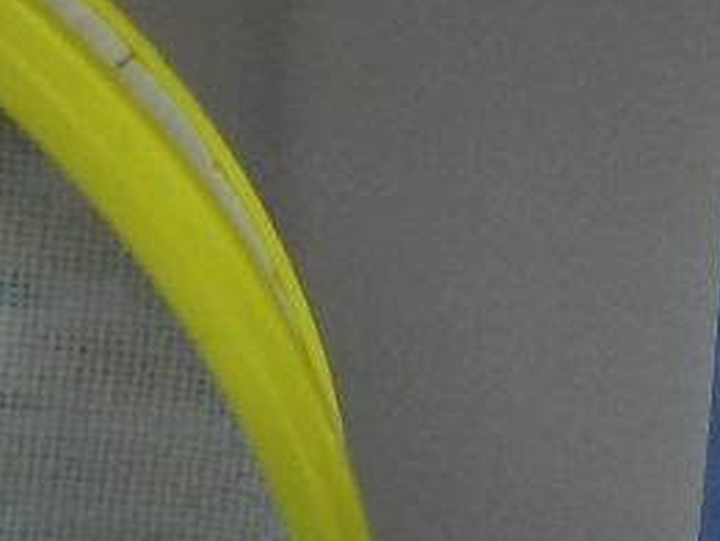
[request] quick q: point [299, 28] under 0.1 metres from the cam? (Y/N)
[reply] N
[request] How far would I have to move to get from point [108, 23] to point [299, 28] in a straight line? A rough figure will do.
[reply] ~0.11 metres
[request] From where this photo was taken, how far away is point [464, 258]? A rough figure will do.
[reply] ~0.26 metres
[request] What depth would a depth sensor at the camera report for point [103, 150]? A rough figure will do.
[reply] ~0.12 metres
